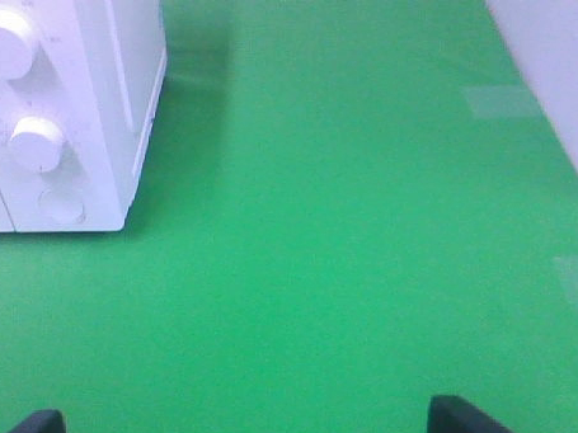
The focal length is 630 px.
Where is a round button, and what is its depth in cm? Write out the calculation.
Position in the image: (61, 203)
Opposite edges: (40, 206), (83, 206)
Size in pixels = 83 - 40 = 43 px
Actual size ≈ 3.5 cm
Depth = focal length · actual size / size in pixels = 630 · 3.5 / 43 = 51.3 cm
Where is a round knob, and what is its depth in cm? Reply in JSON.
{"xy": [4, 38], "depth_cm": 39.3}
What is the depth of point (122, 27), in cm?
49.5
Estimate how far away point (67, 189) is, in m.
0.496
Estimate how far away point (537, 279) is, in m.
0.500
